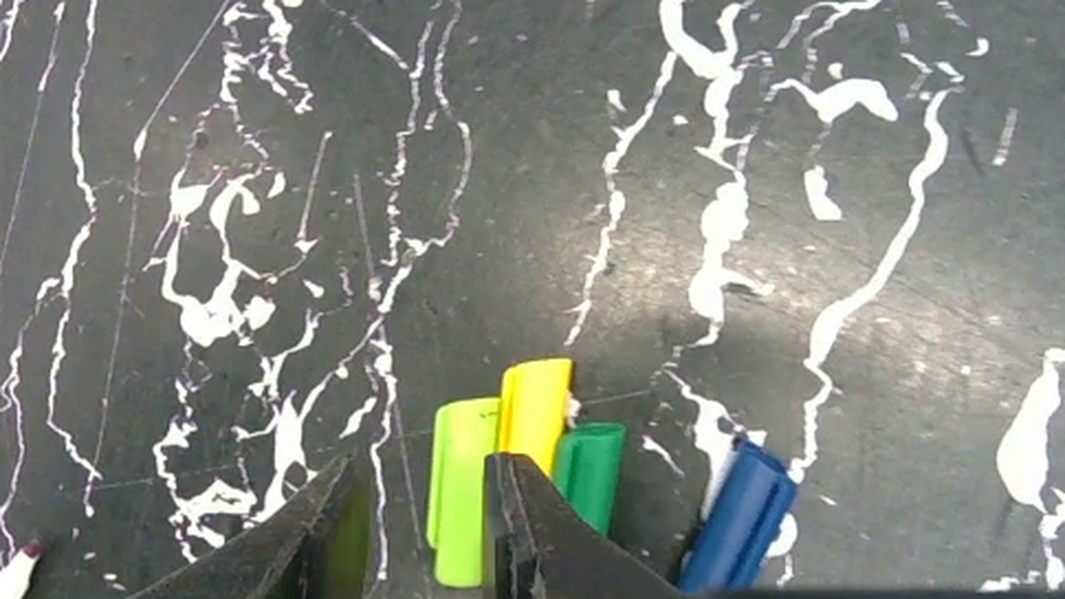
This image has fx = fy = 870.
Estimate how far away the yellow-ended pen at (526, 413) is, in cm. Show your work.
Real size ≈ 1.4 cm
Edge pixels: (501, 410), (564, 418)
Size in pixels = √((564 − 501)² + (418 − 410)²) = 64 px
Depth = focal length × real size / size in pixels = 870 × 1.4 / 64 = 19.0 cm
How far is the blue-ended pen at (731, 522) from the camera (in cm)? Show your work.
Real size ≈ 1.3 cm
Edge pixels: (711, 513), (770, 541)
Size in pixels = √((770 − 711)² + (541 − 513)²) = 65 px
Depth = focal length × real size / size in pixels = 870 × 1.3 / 65 = 17.4 cm
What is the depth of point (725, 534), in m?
0.175
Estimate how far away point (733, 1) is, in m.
0.182
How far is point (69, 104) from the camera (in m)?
0.220
